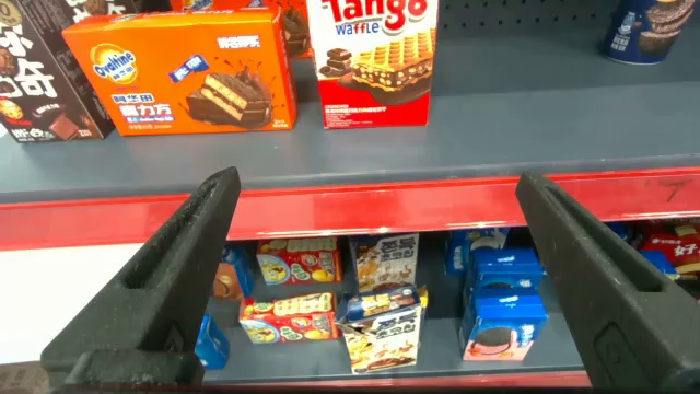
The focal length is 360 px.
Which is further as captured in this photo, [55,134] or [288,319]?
[288,319]

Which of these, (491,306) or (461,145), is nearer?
(461,145)

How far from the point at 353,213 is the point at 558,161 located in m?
0.169

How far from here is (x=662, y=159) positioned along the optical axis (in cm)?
28.7

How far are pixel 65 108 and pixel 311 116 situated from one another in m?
0.220

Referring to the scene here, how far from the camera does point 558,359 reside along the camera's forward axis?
565 millimetres

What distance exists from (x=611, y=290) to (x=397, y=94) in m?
0.255

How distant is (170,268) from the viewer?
8.5cm

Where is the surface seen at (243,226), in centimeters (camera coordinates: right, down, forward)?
(-8.3, 1.8, 28.1)

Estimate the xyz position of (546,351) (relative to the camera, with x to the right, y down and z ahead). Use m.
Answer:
(0.313, 0.238, 0.574)

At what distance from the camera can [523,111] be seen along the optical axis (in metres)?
0.346

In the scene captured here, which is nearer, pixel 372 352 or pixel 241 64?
pixel 241 64

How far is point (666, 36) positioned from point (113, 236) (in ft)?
1.890

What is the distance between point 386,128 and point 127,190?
0.223 m

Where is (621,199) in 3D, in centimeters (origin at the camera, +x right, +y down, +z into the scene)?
(21.8, -0.2, 28.8)

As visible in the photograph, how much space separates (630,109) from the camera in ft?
1.113

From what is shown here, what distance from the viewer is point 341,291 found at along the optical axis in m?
0.631

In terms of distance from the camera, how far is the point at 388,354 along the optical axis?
524 mm

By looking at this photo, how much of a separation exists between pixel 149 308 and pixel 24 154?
0.365m

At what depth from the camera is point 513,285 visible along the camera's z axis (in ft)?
1.745

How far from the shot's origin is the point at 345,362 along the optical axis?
568mm
